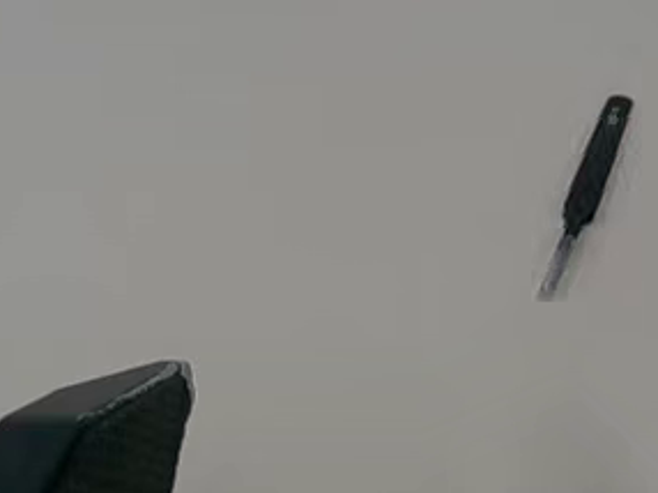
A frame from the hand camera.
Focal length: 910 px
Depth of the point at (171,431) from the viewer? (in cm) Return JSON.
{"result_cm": 9.9}

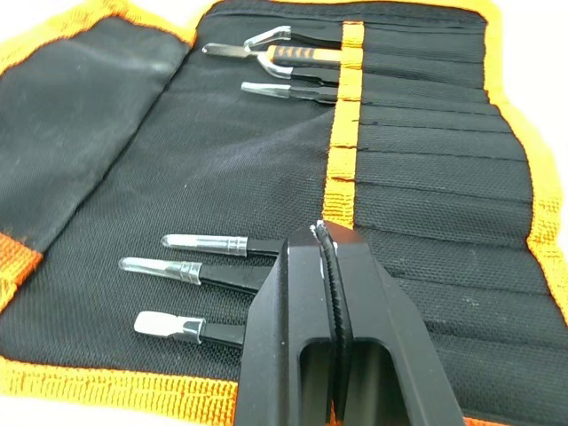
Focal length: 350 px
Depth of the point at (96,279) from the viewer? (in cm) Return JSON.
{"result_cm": 10.9}

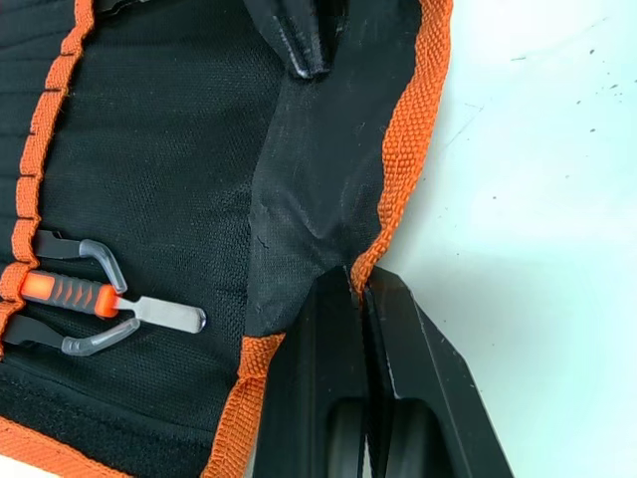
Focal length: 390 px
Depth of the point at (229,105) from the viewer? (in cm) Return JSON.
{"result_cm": 12.2}

